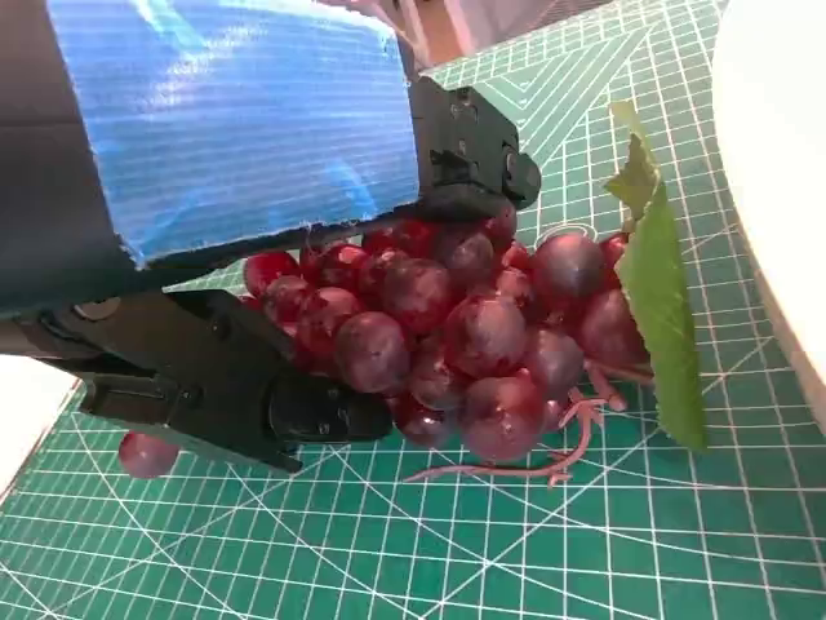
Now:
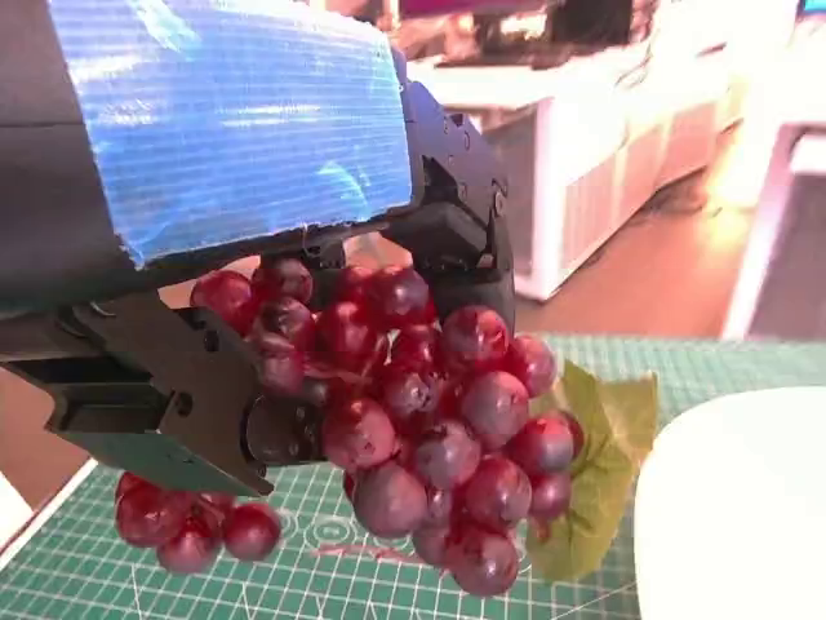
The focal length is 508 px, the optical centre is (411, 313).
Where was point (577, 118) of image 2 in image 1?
out of view
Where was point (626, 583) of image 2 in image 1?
[727, 226]
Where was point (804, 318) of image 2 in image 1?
out of view
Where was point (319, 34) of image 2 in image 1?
moved
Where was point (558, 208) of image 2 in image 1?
out of view
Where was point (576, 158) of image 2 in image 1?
out of view
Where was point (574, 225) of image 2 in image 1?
out of view
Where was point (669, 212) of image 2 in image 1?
out of view
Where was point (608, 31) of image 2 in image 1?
out of view
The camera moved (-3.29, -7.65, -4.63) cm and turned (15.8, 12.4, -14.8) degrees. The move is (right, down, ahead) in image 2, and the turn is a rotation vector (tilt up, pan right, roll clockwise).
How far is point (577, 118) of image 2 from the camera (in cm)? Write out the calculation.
In image 1: out of view, so can't triangulate
Depth by eye: about 162.7 cm
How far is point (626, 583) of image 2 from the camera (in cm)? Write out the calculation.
In image 1: (727, 226)
Lens distortion: small
Without the rotation = (727, 226) rotated by (-15.8, -12.4, 14.8) degrees = (587, 431)
Shift in y = 431 - 583 = -152 px
Pixels from centre = 431 - 313 = 118 px
Depth = (focal length * move down - pixels from centre * move ahead) / shift = (508 * (-7.65) - 118 * (-4.63)) / (-152) = (-3886.2 - (-546.34)) / (-152) = -3339.86 / (-152) = 22.0 cm
